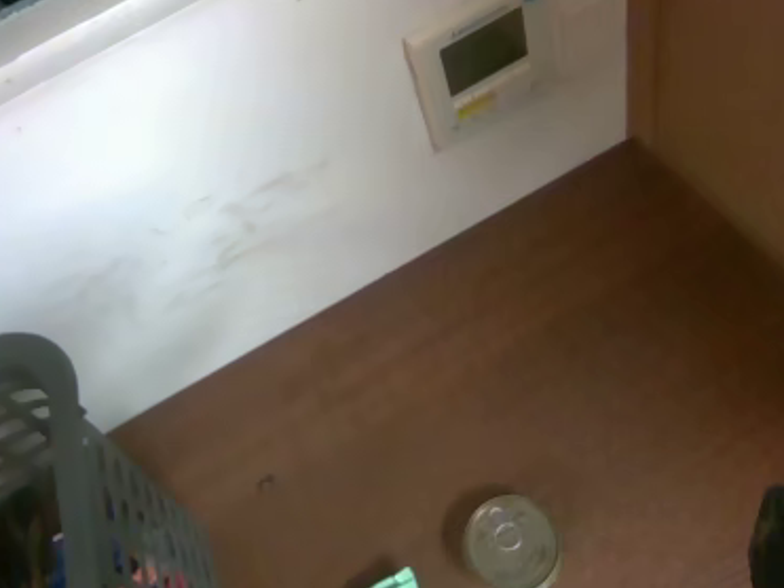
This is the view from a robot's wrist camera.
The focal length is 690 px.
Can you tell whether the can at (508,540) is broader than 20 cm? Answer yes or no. no
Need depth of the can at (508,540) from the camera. approximately 53.6 cm
